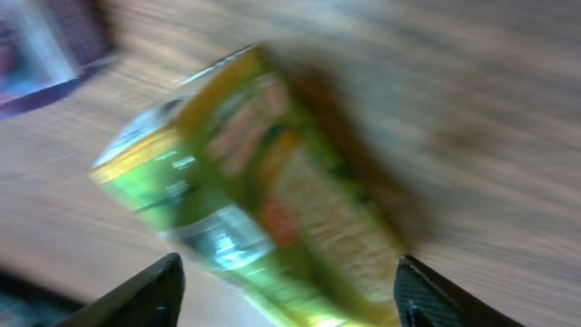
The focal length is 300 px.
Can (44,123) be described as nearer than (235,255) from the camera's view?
No

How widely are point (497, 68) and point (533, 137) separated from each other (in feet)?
0.094

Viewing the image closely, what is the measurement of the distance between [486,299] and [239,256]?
5.46 inches

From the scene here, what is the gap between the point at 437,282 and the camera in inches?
2.85

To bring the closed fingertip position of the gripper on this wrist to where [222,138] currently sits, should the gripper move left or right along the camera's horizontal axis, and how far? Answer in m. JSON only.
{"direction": "left", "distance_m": 0.019}

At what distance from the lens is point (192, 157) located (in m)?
0.079

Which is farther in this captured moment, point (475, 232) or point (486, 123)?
point (475, 232)

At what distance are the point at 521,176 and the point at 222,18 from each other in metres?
0.122

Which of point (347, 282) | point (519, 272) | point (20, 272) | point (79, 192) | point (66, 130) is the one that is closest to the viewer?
point (347, 282)

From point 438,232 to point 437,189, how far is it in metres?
0.025

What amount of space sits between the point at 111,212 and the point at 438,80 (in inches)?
8.44

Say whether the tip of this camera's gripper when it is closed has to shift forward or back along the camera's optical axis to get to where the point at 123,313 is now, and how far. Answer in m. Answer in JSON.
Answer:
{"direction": "back", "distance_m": 0.033}

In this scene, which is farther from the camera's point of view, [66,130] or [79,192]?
[79,192]

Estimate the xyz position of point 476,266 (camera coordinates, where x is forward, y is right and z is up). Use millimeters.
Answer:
(139, 90, -50)

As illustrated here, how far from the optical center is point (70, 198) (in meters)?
0.212

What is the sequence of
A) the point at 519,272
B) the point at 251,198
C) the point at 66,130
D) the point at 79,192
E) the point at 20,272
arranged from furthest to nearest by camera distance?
the point at 20,272 > the point at 79,192 > the point at 66,130 > the point at 519,272 > the point at 251,198

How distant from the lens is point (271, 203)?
0.094 meters

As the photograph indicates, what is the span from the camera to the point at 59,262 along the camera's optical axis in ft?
0.967

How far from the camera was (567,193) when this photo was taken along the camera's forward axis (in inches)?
4.14

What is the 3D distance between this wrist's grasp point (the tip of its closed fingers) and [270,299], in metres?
0.013

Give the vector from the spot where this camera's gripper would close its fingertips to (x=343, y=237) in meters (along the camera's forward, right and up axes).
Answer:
(0.018, 0.022, 0.006)

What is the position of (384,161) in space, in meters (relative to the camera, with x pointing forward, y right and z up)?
(0.119, 0.039, 0.000)

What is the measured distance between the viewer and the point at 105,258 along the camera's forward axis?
10.14 inches

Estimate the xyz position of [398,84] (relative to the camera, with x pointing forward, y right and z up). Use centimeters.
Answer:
(10.0, 3.8, 2.6)

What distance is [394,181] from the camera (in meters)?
0.123

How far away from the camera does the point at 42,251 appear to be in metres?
0.289

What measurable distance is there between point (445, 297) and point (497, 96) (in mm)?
66
